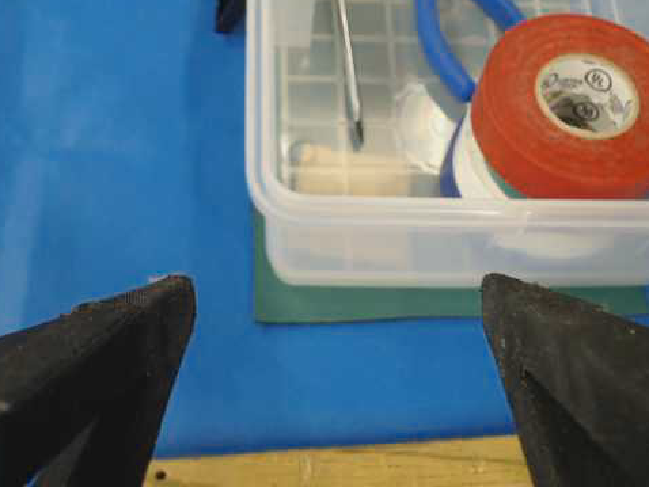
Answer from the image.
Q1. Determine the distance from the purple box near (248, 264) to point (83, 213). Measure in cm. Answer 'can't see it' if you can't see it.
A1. can't see it

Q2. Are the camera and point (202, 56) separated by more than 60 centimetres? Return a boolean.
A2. False

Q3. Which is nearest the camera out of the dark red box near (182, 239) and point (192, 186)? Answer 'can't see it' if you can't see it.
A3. can't see it

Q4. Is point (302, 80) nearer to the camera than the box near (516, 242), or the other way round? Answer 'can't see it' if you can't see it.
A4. The box near (516, 242)

